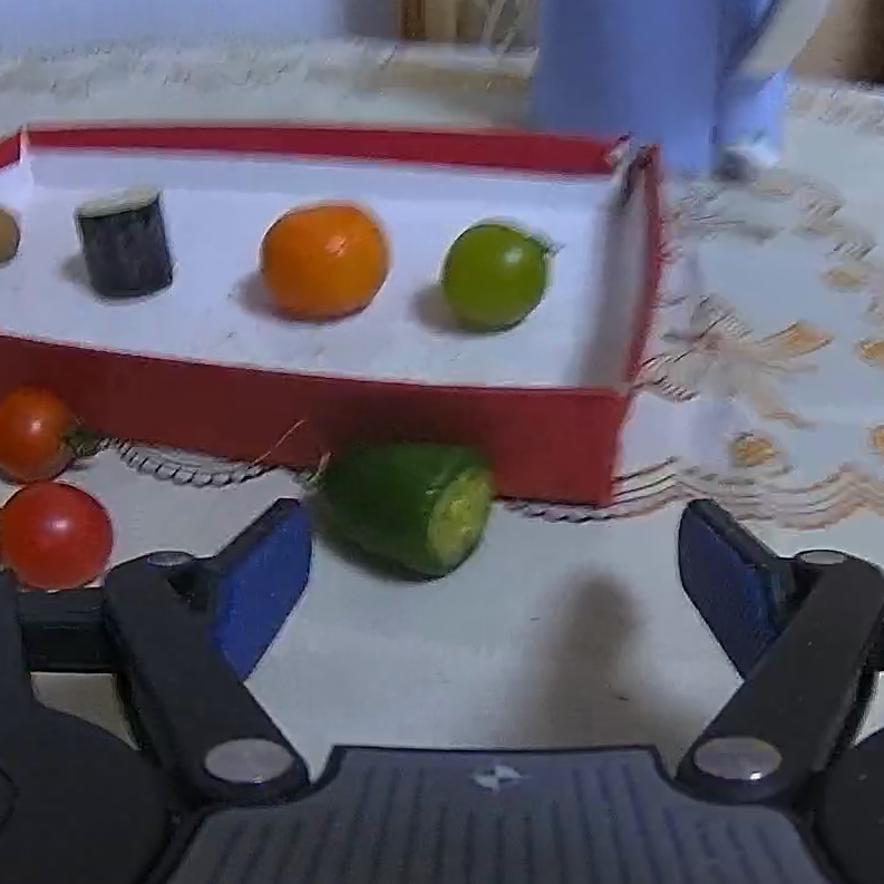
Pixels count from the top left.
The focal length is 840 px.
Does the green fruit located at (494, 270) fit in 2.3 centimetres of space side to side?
No.
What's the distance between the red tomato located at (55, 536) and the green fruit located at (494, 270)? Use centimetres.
15.3 centimetres.
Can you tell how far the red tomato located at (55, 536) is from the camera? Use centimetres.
16.2 centimetres.
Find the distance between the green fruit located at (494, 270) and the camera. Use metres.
0.262 metres.
